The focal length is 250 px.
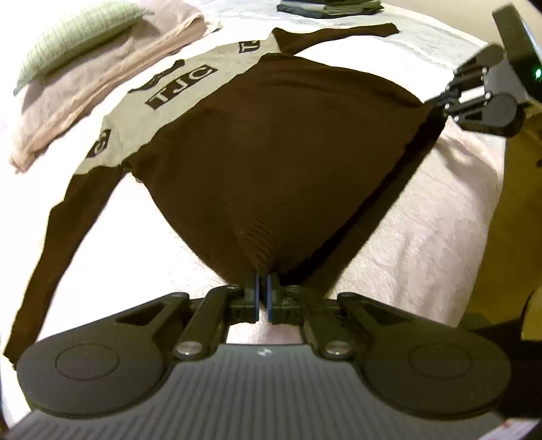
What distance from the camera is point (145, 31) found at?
0.550 metres

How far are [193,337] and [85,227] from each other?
386mm

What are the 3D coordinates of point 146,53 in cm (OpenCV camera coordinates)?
(-37.5, -52.5, 57.4)

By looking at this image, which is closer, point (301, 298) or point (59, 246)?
point (301, 298)

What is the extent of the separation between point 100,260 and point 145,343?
32.0 cm

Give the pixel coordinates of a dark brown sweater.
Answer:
(271, 142)

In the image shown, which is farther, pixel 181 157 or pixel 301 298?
pixel 181 157

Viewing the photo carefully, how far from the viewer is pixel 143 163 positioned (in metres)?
0.359

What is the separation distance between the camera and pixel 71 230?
0.327m

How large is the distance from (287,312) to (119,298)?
26.8 cm

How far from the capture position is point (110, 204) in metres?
0.350

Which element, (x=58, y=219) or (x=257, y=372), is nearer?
(x=257, y=372)

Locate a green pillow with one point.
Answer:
(74, 37)

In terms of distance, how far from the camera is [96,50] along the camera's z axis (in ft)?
1.565

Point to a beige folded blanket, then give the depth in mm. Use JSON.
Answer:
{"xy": [84, 91], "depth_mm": 499}

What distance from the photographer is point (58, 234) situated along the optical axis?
317 millimetres

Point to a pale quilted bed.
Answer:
(423, 244)

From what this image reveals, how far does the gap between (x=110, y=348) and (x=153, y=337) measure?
0.014 meters

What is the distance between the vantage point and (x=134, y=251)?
0.301 metres

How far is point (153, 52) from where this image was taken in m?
0.587

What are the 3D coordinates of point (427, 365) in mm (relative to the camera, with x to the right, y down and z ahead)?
(41, 36, 49)
